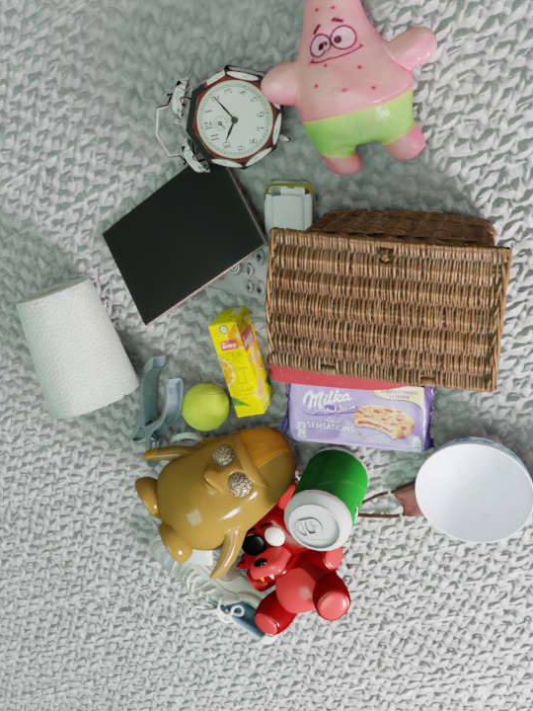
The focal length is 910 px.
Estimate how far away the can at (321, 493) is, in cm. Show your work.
Edges: (350, 452), (303, 546)
True size: about 13.8 cm
Apparent size = sqrt((350 - 303)^2 + (546 - 452)^2) = 105 px
Depth = focal length * true size / apparent size = 910 * 13.8 / 105 = 119.6 cm
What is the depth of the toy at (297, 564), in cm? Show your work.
Edges: (280, 500), (308, 612)
True size: about 16.3 cm
Apparent size = sqrt((308 - 280)^2 + (612 - 500)^2) = 115 px
Depth = focal length * true size / apparent size = 910 * 16.3 / 115 = 129.0 cm
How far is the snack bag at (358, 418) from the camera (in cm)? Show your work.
Edges: (285, 415), (430, 421)
True size: about 18.7 cm
Apparent size = sqrt((430 - 285)^2 + (421 - 415)^2) = 145 px
Depth = focal length * true size / apparent size = 910 * 18.7 / 145 = 117.4 cm
